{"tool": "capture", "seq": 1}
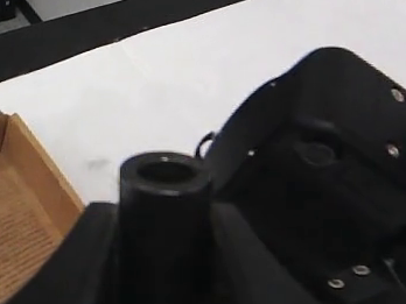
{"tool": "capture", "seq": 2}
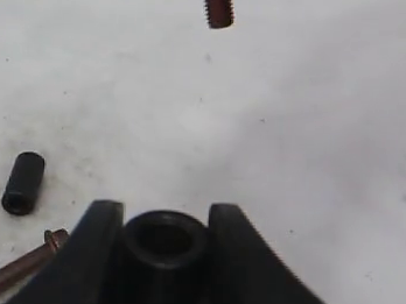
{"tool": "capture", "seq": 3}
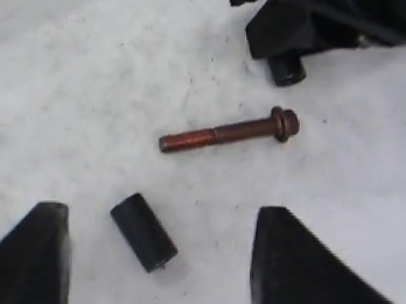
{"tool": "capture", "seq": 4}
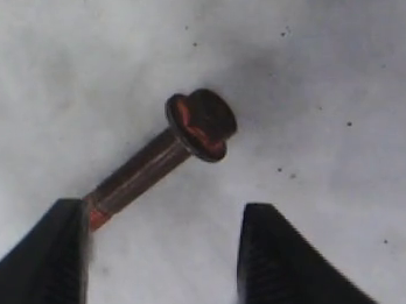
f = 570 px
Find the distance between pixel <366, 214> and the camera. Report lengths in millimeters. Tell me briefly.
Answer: The scene depth at pixel <366, 214> is 151 mm.
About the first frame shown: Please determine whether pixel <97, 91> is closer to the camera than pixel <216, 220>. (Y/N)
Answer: N
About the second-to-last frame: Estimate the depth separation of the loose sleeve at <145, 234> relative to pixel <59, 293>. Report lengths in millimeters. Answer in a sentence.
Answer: The depth of the loose sleeve at <145, 234> exceeds that of pixel <59, 293> by 160 mm.
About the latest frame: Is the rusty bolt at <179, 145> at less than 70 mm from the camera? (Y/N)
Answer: N
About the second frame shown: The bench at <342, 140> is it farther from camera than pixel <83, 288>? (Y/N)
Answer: Y
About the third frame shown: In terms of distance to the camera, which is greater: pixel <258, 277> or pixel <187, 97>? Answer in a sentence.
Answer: Between pixel <258, 277> and pixel <187, 97>, the greater distance from the camera belongs to pixel <187, 97>.
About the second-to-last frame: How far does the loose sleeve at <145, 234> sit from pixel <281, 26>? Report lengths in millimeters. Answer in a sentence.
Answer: distance from pixel <281, 26> to the loose sleeve at <145, 234> is roughly 124 mm
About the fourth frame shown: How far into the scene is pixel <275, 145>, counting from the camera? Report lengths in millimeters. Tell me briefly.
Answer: The camera is separated from pixel <275, 145> by 154 mm.
